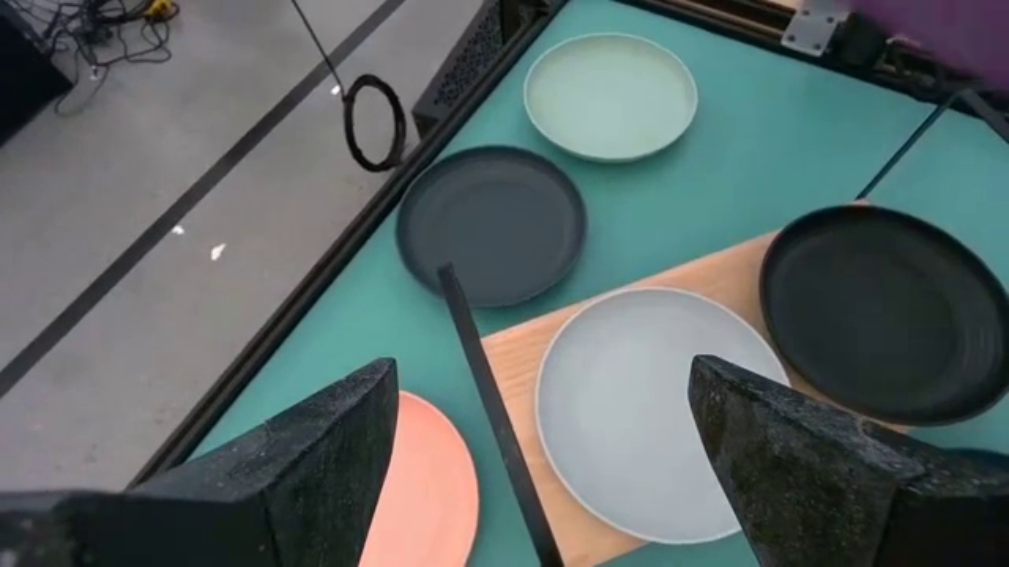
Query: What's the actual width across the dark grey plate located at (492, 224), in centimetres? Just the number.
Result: 19.6
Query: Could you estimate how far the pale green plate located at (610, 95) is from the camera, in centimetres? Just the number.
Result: 61.4
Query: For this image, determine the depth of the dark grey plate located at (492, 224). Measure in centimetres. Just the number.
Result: 54.1
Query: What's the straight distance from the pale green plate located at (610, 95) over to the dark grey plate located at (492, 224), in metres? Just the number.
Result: 0.229
